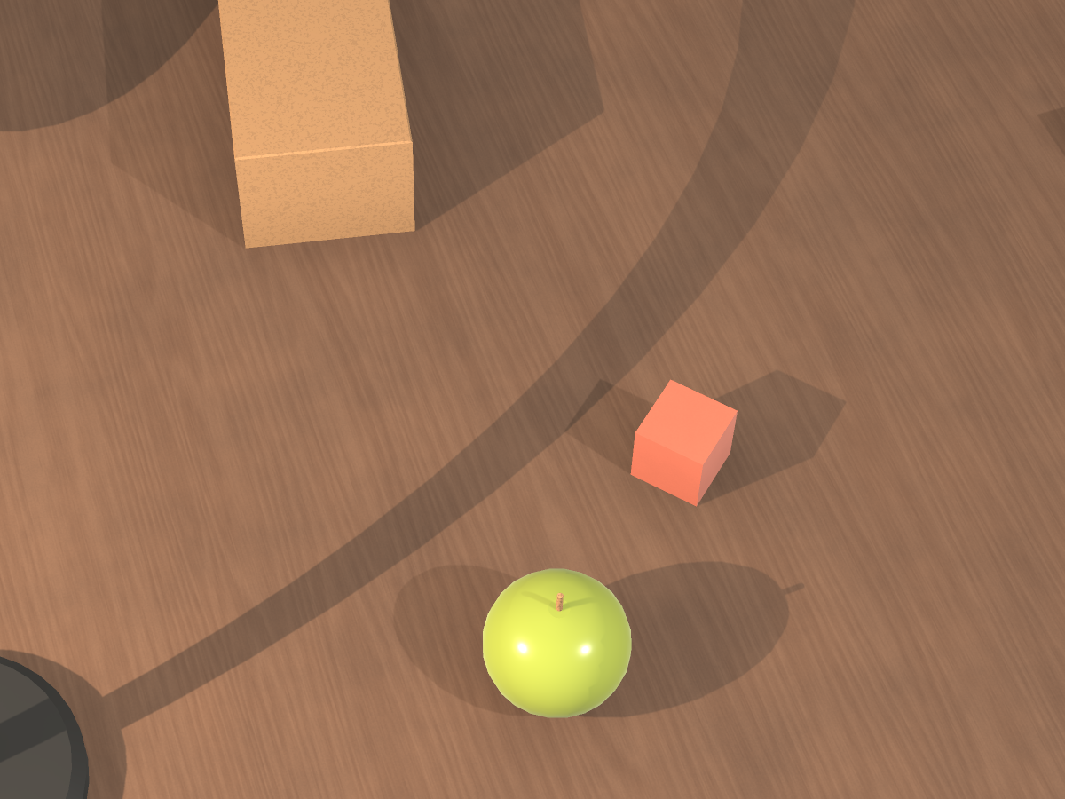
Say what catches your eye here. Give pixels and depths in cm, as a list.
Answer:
- block (682, 442): 96.8 cm

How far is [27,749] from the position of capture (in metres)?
0.89

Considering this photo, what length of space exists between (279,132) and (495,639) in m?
0.27

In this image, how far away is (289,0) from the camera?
1.07 meters

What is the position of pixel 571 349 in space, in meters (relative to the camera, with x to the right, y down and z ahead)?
(0.018, -0.023, 1.036)

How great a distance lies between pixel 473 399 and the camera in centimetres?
101.8

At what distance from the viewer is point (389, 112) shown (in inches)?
40.59

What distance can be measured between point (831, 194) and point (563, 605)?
29.9 centimetres

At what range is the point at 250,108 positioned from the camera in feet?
3.38

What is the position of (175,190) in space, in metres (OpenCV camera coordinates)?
(-0.171, -0.100, 1.084)

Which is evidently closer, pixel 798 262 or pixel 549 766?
pixel 549 766

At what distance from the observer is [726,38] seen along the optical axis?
1151 millimetres

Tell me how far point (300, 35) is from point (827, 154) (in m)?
0.26

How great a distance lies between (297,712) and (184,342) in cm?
19.7

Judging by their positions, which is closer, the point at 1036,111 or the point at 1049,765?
the point at 1049,765

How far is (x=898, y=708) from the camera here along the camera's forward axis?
0.93m

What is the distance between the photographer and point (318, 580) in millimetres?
962

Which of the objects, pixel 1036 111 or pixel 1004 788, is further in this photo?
pixel 1036 111
